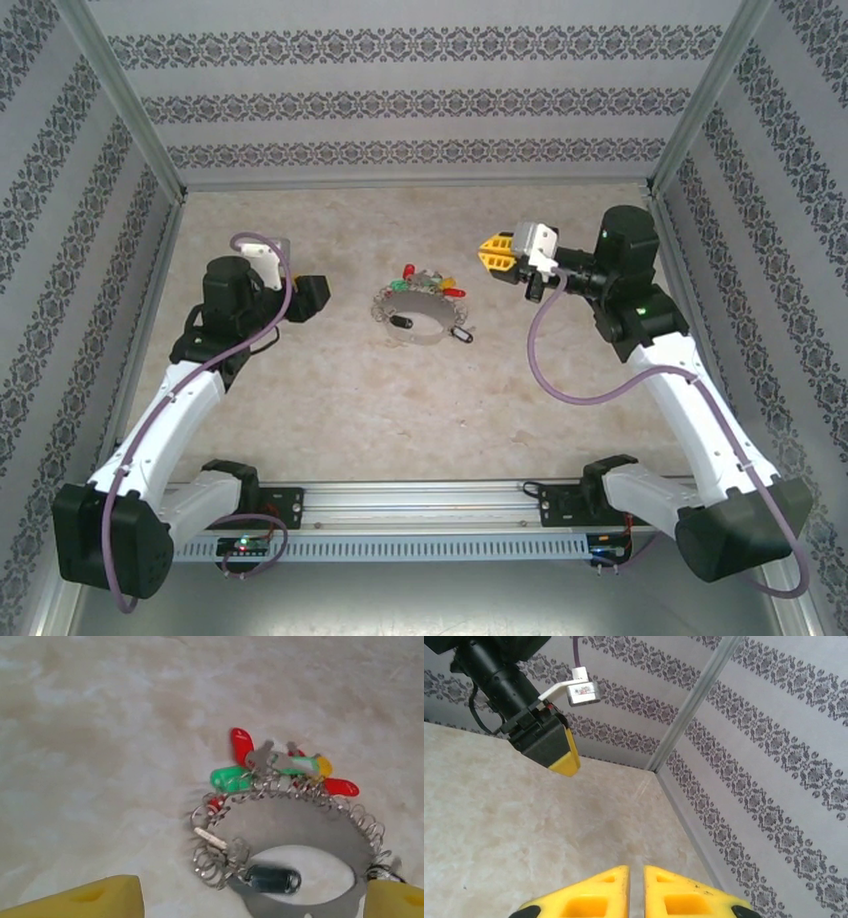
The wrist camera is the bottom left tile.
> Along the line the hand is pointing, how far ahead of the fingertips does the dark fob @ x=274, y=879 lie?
7.5 in
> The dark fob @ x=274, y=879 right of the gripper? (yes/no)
Yes
